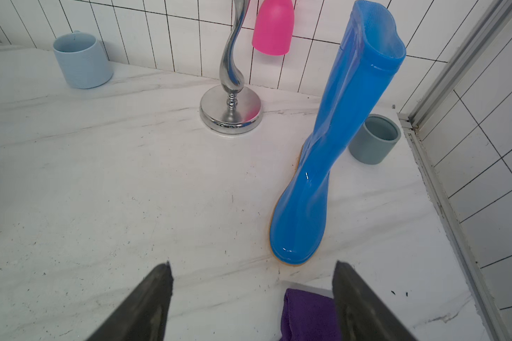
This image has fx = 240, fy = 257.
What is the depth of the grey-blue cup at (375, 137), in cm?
47.1
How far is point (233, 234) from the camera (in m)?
0.381
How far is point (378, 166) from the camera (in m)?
0.500
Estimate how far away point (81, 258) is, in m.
0.337
